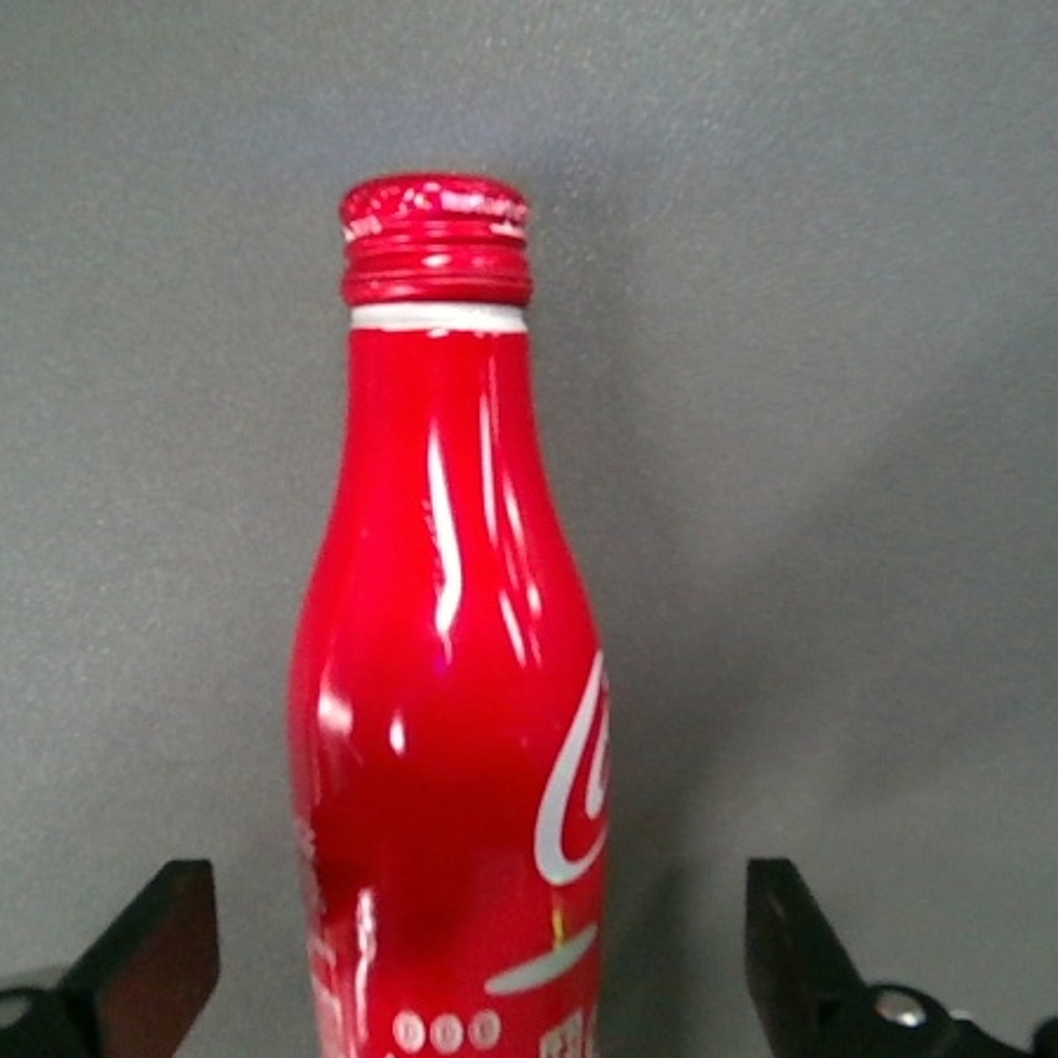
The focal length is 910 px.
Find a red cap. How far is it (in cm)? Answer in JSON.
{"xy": [436, 236], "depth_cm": 12.4}
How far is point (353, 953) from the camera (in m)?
0.131
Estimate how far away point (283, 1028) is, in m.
0.188
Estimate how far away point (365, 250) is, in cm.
12.8
